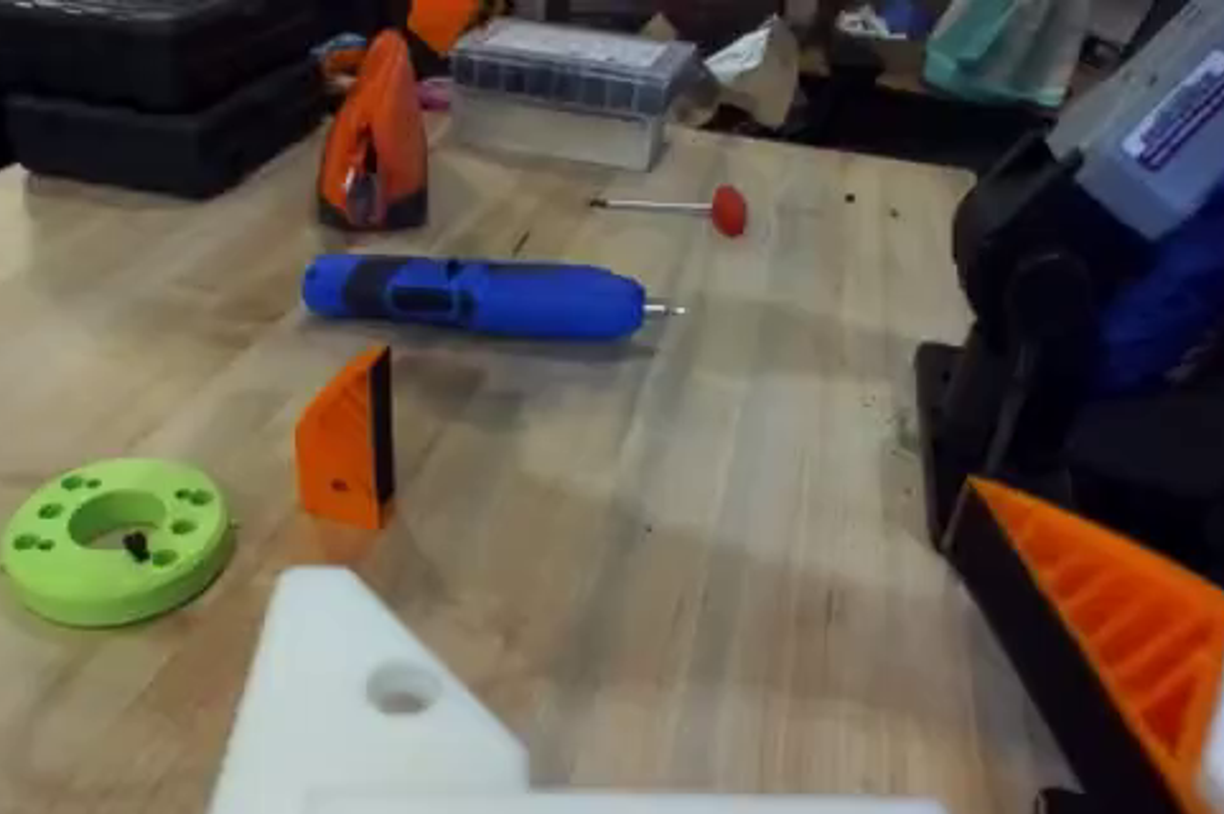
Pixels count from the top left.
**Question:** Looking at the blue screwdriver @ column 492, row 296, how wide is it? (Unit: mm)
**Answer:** 42 mm

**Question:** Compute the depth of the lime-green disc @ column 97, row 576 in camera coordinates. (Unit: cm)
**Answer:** 36 cm

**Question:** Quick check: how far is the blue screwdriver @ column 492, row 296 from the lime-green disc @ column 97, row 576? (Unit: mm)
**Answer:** 273 mm

